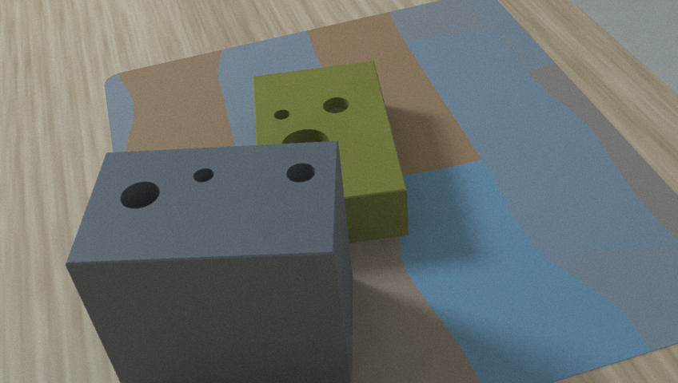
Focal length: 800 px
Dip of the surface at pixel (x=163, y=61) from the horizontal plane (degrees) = 3
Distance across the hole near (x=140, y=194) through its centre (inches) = 0.5
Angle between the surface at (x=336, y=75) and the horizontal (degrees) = 0
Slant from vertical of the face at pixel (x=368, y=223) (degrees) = 0
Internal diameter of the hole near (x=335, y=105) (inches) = 0.5
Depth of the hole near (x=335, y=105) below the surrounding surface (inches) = 0.2
